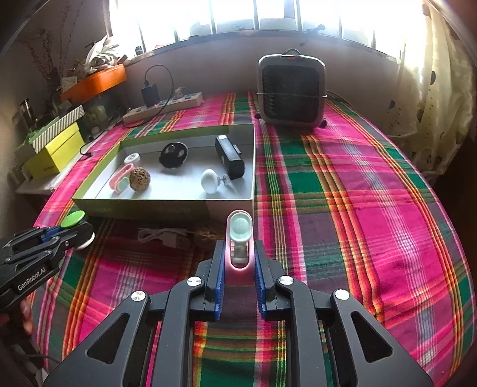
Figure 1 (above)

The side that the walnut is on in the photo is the left.
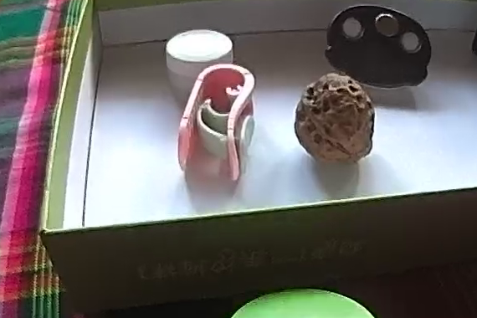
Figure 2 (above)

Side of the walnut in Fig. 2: right.
